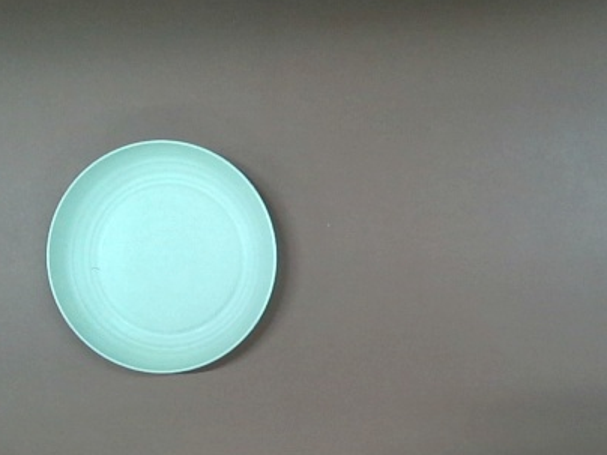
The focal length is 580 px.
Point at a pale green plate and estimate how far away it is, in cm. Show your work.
Location: (161, 253)
Edge pixels: (161, 141), (161, 373)
Size in pixels = 373 - 141 = 232 px
Real size ≈ 22.7 cm
Depth = focal length · real size / size in pixels = 580 · 22.7 / 232 = 56.8 cm
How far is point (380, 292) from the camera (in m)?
0.580
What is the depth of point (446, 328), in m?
0.577
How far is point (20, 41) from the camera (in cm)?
58.9
